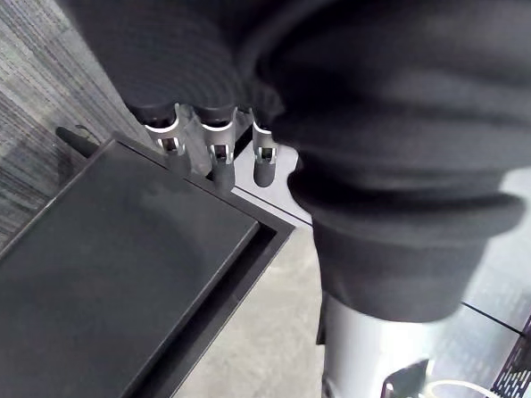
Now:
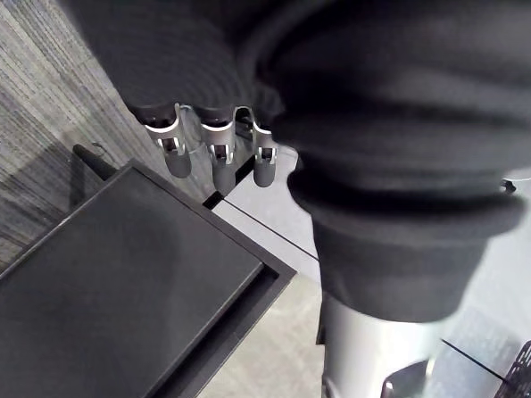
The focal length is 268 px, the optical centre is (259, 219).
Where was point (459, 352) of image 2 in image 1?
[472, 309]
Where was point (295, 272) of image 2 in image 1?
[294, 227]
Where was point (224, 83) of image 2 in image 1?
on the gripper
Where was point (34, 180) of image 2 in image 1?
[20, 168]
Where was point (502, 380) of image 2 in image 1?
[519, 334]
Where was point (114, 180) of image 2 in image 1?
[98, 155]
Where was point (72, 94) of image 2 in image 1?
[48, 72]
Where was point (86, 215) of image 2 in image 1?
[71, 194]
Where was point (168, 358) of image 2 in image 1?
[165, 326]
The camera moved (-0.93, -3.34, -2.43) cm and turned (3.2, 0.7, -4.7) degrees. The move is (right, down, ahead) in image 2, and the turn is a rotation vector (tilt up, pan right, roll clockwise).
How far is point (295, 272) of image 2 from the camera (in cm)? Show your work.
In image 1: (294, 227)
Lens distortion: small
Corrected for the turn = (294, 227) rotated by (-3.2, -0.7, 4.7) degrees = (289, 245)
Disparity in y = 245 - 272 = -27 px
Pixels from centre = 245 - 219 = 26 px
Depth = (focal length * move down - pixels from centre * move ahead) / disparity = (268 * (-3.34) - 26 * (-2.43)) / (-27) = (-895.12 - (-63.18)) / (-27) = -831.94 / (-27) = 30.8 cm
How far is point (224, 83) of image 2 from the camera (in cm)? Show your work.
In image 1: it moves with the camera, so can't triangulate
Estimated depth: about 6.9 cm
